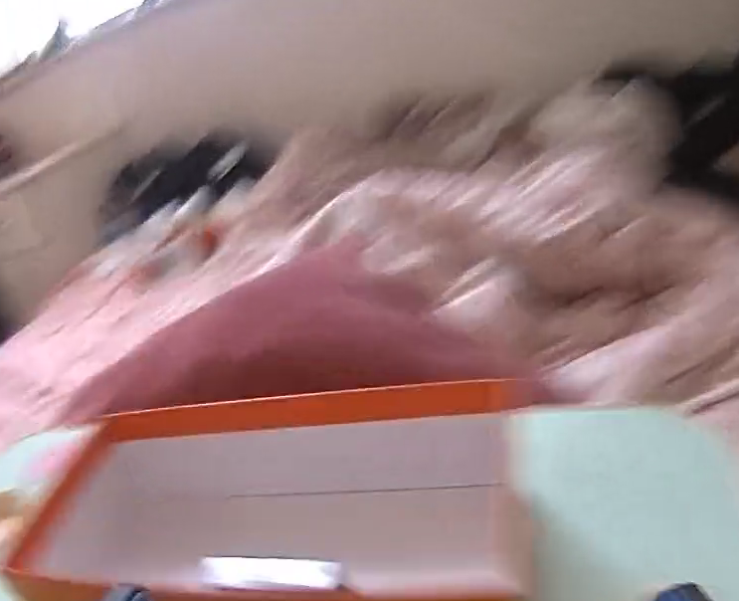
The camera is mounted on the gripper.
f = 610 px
**Say the depth of the spot at pixel 462,538. I need it in m. Just the number.**
0.28

**Distance of the spot at pixel 277,515 from the lens, in m? Just the number.**
0.32

**Let me know the depth of the spot at pixel 49,229. I need it in m. Just the number.**
1.40

